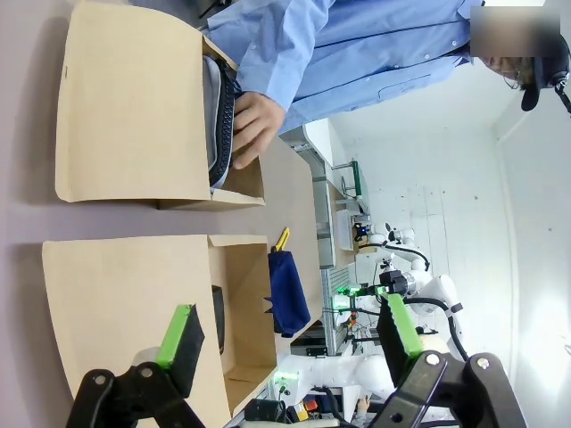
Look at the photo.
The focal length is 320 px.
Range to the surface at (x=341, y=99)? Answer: 67.8 centimetres
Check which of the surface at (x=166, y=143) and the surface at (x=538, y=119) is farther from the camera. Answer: the surface at (x=538, y=119)
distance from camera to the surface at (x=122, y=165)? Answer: 28.7 centimetres
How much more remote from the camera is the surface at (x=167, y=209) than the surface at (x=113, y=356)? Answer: 18.7 centimetres
